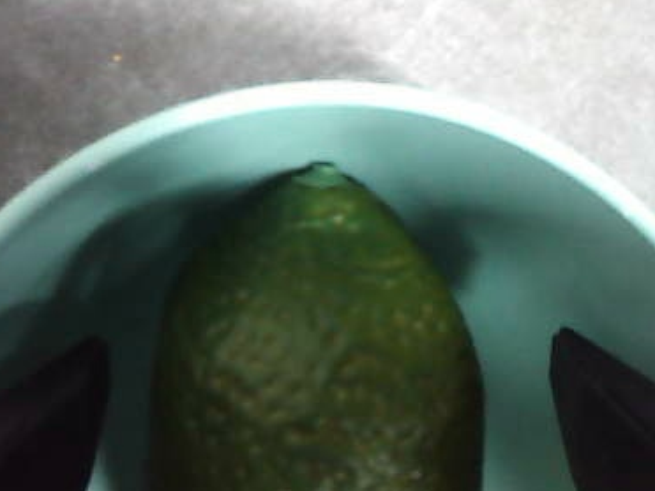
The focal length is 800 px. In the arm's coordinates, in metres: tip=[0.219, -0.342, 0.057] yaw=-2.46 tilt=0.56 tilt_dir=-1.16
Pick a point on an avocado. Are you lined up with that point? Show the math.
Avocado: at (316, 396)
Where the gripper would land: (339, 356)
Offset right in the picture ≈ -0.007 m
Offset up in the picture ≈ -0.004 m
Picture right, in the arm's axes = (cos(yaw), sin(yaw)) = (cos(-2.46), sin(-2.46)) = (-0.777, -0.630)
Picture up, in the arm's axes = (-sin(yaw), cos(yaw)) = (0.630, -0.777)
Move = offset right · picture right + offset up · picture up = -0.007 · (-0.777, -0.630) + (-0.004) · (0.630, -0.777) = (0.003, 0.008) m
New position = tip + move = (0.219, -0.342) + (0.003, 0.008) = (0.222, -0.334) m
Length of the move = √(0.003² + 0.008²) = 0.009 m
Lined up (within 0.02 m)? 0.009 < 0.02, so yes
